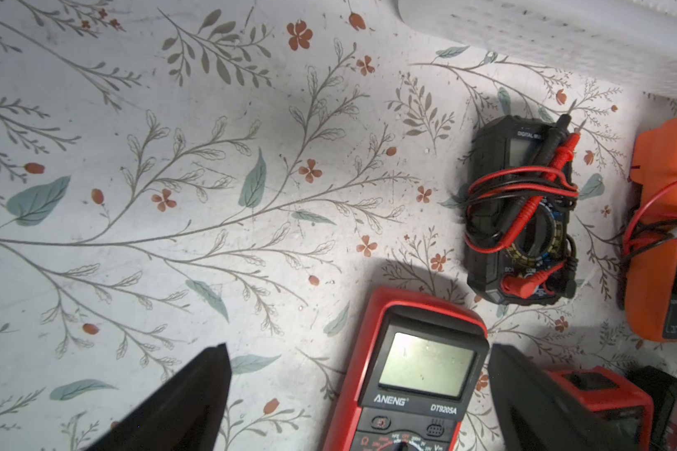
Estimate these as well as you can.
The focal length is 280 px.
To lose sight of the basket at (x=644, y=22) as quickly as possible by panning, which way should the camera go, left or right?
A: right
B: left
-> B
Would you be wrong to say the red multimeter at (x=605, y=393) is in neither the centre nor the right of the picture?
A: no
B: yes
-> B
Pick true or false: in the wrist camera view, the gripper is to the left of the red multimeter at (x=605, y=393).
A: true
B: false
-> A
